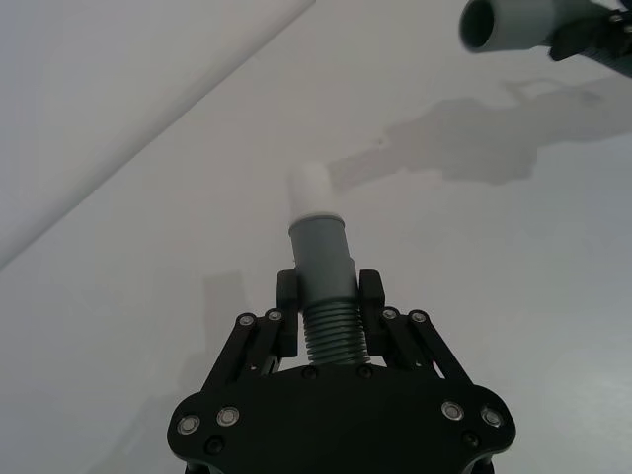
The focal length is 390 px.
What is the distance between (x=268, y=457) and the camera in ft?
0.278

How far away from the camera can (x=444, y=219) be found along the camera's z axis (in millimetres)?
282

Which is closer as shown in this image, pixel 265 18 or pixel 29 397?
pixel 29 397

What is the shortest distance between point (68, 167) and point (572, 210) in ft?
1.257

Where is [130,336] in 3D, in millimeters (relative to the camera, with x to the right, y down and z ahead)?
(-123, 65, 259)

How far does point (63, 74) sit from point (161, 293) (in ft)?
0.551

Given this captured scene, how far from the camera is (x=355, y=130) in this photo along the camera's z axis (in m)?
0.339

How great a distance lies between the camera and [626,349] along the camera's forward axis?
0.711ft

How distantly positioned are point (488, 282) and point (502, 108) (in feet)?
0.546

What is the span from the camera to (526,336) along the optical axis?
22.8 cm

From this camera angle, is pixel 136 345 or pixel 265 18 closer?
pixel 136 345

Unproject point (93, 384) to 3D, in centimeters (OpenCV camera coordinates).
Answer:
(-14.0, 9.2, 24.4)

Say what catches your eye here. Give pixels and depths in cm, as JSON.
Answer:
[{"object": "grey cuff", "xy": [321, 252], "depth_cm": 15.9}]

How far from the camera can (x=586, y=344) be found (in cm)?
21.9

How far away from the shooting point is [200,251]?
0.952ft

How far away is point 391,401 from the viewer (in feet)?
0.321

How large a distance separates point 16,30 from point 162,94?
0.126 metres
